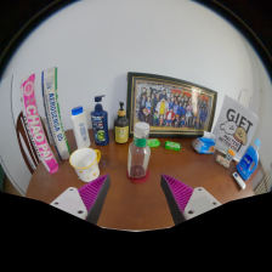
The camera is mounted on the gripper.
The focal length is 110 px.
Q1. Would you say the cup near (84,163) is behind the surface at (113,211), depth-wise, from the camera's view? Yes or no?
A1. Yes

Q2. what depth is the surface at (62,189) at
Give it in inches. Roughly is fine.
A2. About 11 in

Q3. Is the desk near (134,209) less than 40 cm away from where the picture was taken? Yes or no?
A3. Yes

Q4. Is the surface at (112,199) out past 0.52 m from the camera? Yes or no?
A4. No

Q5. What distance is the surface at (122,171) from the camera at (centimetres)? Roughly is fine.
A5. About 39 cm

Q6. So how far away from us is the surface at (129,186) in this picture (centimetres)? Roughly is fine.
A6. About 33 cm

